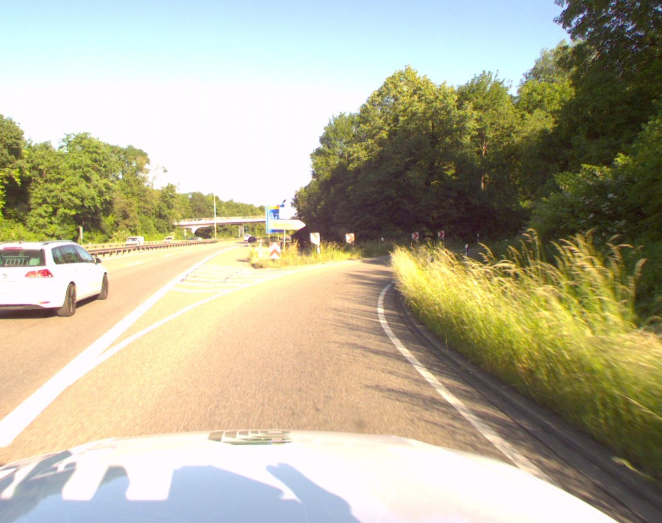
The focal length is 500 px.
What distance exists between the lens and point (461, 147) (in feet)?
163

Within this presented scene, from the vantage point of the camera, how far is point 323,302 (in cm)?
1229

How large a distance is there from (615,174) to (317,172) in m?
57.5

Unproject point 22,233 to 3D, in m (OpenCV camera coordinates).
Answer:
(-39.00, -3.37, 57.45)

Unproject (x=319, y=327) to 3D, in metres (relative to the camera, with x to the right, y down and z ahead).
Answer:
(-0.28, 1.14, 9.00)

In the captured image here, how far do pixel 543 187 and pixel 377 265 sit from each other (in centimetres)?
839

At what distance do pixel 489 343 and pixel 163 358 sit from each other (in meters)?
3.94

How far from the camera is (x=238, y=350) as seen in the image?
270 inches

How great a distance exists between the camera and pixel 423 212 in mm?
46299

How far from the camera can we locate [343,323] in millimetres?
9530

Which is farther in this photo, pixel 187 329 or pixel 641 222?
pixel 641 222

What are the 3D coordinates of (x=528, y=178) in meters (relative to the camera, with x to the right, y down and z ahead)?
(9.37, -4.05, 26.68)

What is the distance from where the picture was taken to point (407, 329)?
9.23 m

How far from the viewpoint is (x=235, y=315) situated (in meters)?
9.80

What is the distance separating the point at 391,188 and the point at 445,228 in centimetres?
572

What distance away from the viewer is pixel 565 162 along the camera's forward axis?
23987 mm

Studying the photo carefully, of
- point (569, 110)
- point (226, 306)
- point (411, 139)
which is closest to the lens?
point (226, 306)

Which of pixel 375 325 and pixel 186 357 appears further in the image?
pixel 375 325

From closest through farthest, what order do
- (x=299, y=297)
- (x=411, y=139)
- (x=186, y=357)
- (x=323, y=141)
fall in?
1. (x=186, y=357)
2. (x=299, y=297)
3. (x=411, y=139)
4. (x=323, y=141)

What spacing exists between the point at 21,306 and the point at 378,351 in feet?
17.6

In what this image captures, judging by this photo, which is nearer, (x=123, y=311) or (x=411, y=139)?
(x=123, y=311)

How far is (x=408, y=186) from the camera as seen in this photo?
47009 mm

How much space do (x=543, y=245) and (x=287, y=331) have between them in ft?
33.2
